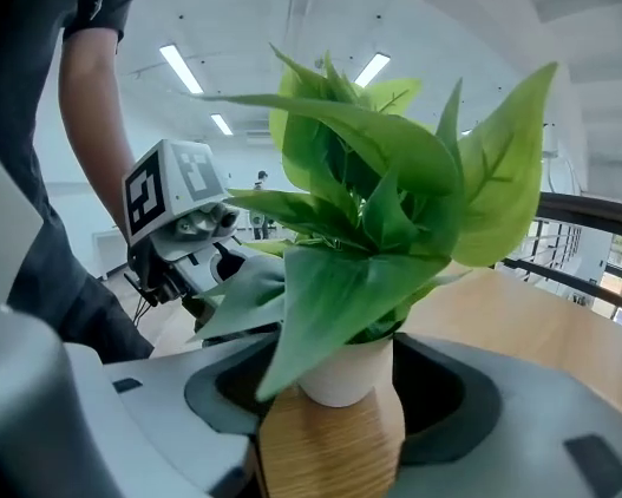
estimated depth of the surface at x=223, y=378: 6.2 cm.
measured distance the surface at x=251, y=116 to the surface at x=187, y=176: 529.1 cm.
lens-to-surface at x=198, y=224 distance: 13.8 cm.
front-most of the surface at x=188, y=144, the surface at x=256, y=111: The surface at x=188, y=144.
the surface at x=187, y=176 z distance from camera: 12.4 cm.
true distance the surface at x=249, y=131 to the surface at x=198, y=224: 573.2 cm.
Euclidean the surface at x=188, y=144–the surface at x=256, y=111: 509.9 cm.
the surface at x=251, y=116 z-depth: 392.5 cm.
